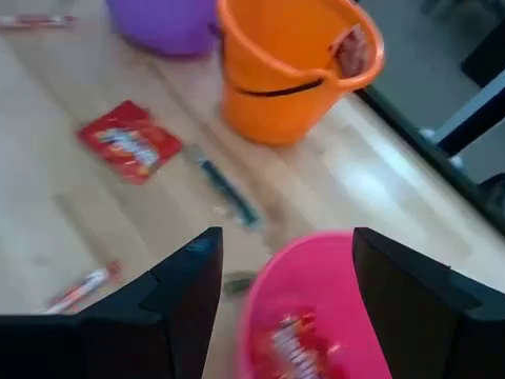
With axes x right, y down, z forward, give the vector in centimeters that goes from the camera to the red packet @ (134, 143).
(-13.5, -4.5, 35.3)

